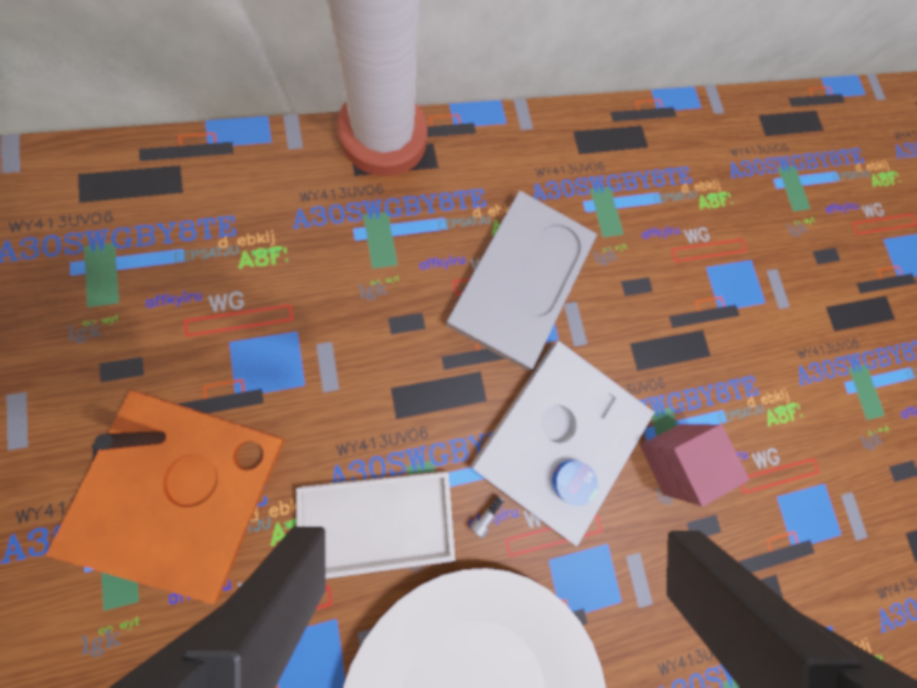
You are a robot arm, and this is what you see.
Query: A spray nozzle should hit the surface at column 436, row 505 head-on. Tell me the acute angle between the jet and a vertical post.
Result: 0 degrees
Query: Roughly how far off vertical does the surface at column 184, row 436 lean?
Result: 90 degrees
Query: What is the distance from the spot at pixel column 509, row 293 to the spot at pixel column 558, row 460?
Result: 16.4 cm
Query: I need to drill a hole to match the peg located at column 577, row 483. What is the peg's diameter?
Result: 3.8 cm
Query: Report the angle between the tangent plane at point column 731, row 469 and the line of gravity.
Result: 90 degrees
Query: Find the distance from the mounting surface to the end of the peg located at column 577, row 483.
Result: 1.3 cm
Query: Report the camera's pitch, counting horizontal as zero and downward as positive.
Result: 77 degrees
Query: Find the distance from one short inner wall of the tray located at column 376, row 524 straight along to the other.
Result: 12.2 cm
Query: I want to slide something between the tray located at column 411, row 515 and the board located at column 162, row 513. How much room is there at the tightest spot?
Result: 2.8 cm
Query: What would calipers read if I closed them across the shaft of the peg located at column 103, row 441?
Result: 1.1 cm
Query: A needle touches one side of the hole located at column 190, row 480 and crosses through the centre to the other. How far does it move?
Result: 4.2 cm
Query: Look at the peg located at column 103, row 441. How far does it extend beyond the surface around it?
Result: 6.4 cm
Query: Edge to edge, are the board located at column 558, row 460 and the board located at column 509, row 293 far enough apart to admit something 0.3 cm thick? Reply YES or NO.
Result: YES
